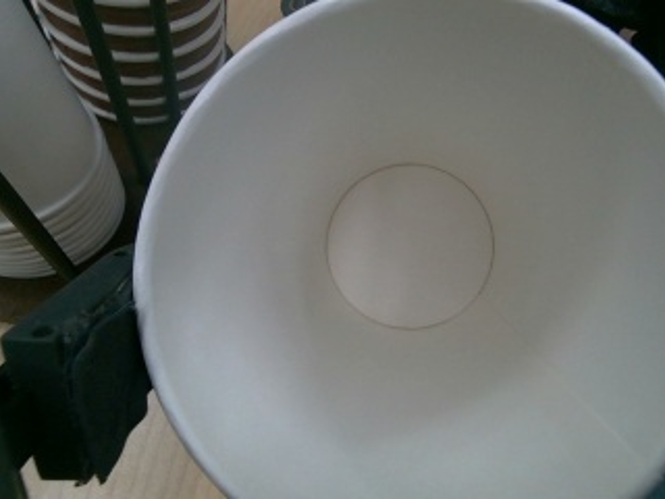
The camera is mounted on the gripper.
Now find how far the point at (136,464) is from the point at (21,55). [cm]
15.8 cm.
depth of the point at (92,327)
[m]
0.064 m.
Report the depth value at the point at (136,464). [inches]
7.4 in.
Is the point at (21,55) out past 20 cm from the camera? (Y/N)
N.
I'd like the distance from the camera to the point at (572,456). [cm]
7.3 cm.
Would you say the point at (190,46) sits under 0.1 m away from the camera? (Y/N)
N.
